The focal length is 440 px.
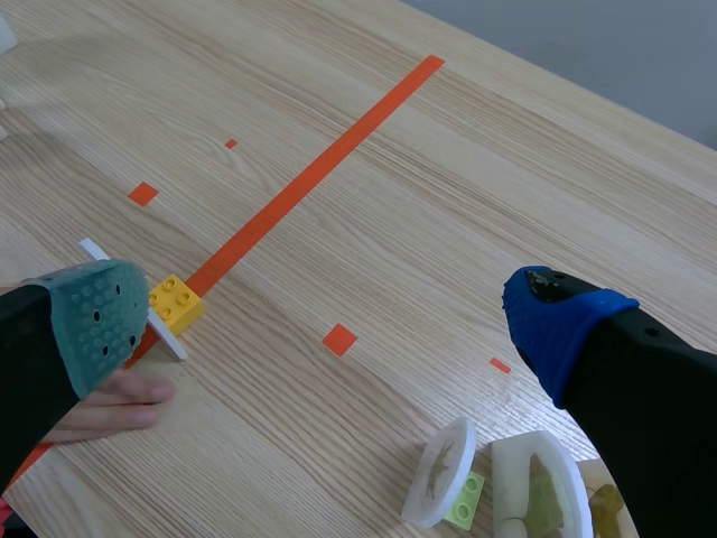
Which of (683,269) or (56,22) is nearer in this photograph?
(683,269)

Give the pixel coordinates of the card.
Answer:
[169, 335]

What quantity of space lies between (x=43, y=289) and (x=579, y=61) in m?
1.31

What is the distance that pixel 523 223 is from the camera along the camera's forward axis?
390 millimetres

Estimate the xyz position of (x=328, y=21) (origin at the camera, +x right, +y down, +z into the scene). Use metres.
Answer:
(-0.043, -0.287, 0.508)

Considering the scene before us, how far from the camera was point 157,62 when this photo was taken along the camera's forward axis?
46.0 cm

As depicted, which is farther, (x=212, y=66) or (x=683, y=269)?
(x=212, y=66)

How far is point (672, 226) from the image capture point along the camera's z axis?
39.9cm

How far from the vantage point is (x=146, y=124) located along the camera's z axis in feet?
1.37

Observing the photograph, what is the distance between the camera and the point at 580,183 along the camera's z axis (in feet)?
1.37

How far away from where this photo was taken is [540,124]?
0.45 m

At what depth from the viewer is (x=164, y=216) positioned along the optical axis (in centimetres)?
37.0

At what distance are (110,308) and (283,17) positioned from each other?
0.51 metres

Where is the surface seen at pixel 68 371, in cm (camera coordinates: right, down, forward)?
(-6.2, 2.2, 9.0)

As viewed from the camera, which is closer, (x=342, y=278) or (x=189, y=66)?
(x=342, y=278)

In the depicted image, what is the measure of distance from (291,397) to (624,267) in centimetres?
29.8

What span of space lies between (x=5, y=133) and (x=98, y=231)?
0.504 ft

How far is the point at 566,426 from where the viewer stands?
31.0 cm
